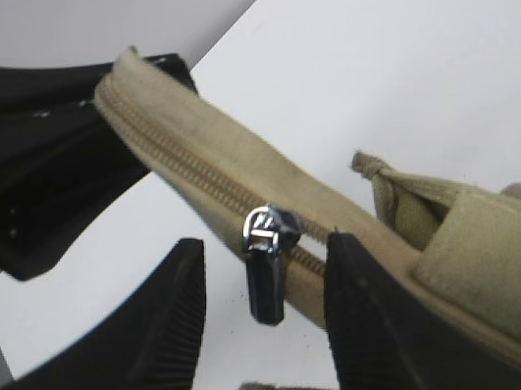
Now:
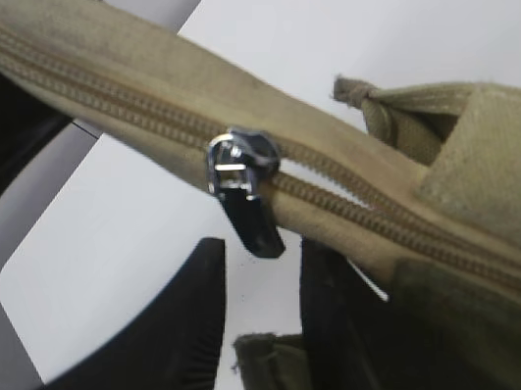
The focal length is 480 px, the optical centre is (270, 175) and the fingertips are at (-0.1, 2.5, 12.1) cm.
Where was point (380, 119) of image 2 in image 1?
[385, 192]
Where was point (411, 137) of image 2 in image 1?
[409, 210]
